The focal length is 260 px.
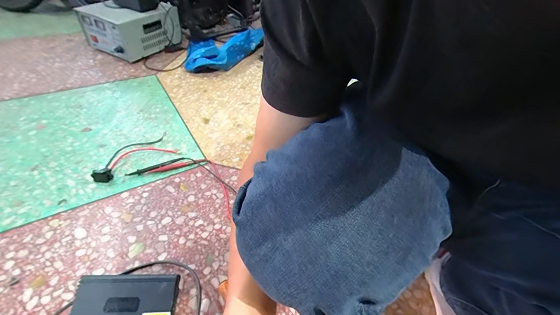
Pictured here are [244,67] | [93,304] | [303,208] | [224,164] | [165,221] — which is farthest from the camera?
[244,67]

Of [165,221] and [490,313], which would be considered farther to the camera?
[165,221]

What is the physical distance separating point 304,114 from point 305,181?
12.2 centimetres

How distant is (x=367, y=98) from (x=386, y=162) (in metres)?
0.072

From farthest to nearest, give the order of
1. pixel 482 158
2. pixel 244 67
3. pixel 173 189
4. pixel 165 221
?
pixel 244 67 → pixel 173 189 → pixel 165 221 → pixel 482 158

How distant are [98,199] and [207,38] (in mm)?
988

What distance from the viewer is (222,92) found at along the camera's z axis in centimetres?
91.8

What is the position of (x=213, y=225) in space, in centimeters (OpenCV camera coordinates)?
(-13.7, 14.1, 54.7)

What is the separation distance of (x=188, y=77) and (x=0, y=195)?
0.615 meters

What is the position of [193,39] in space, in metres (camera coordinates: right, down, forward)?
(-0.398, -0.538, 1.209)

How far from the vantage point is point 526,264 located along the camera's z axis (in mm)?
247

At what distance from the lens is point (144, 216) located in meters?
0.556

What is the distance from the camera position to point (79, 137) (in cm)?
71.3

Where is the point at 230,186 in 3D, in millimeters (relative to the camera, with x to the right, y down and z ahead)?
(-118, 69, 625)

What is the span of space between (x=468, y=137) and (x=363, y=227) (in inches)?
5.07

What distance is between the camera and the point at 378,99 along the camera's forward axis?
8.93 inches

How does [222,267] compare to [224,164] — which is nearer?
[222,267]

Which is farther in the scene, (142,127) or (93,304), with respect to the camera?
(142,127)

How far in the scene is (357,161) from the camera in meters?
0.177

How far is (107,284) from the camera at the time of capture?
1.349 ft

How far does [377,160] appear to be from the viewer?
18.6 centimetres

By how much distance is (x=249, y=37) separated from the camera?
3.699 feet

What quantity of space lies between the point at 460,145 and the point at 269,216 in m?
0.169
